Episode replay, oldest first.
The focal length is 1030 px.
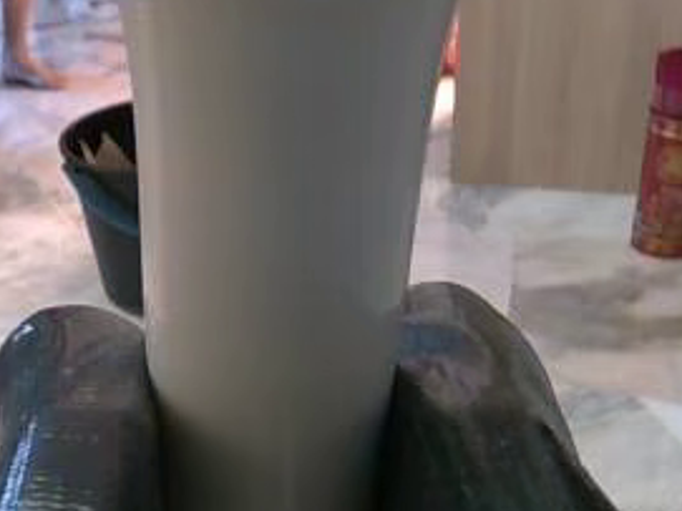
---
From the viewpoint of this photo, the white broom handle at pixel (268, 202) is seven centimetres away.
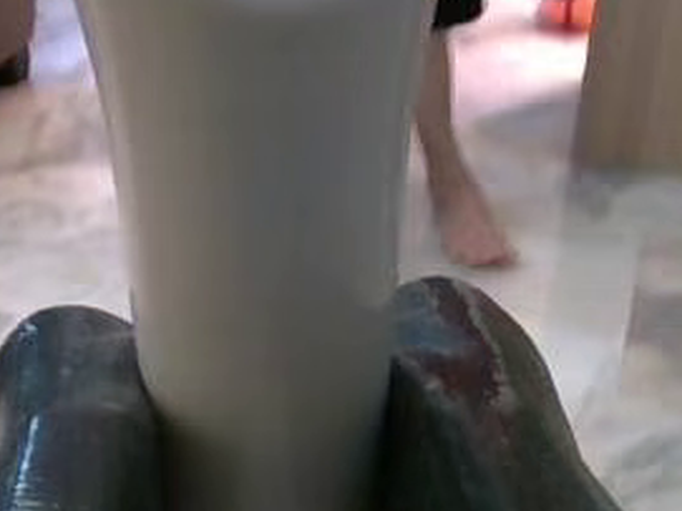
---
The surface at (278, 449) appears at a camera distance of eight centimetres.
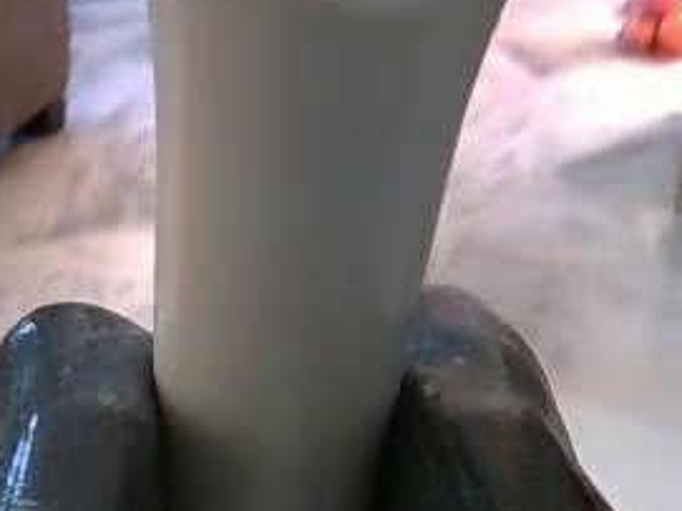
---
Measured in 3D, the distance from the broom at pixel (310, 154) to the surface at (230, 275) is one centimetre.
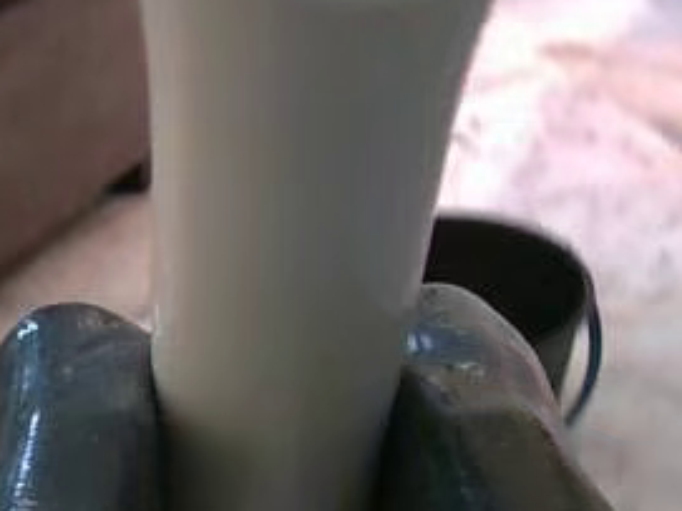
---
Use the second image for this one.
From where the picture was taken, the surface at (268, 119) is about seven centimetres away.
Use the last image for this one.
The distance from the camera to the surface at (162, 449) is eight centimetres.
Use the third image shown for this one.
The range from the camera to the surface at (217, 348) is eight centimetres.
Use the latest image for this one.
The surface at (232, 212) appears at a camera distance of seven centimetres.
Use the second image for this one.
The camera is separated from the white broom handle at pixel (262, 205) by seven centimetres.
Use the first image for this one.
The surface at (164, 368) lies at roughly eight centimetres from the camera.
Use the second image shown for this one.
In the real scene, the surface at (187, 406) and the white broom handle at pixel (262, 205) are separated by two centimetres, point to point.
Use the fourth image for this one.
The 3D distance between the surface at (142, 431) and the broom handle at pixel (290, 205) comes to two centimetres.
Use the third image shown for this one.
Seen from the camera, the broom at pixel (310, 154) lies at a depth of seven centimetres.
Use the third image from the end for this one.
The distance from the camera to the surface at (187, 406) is eight centimetres.
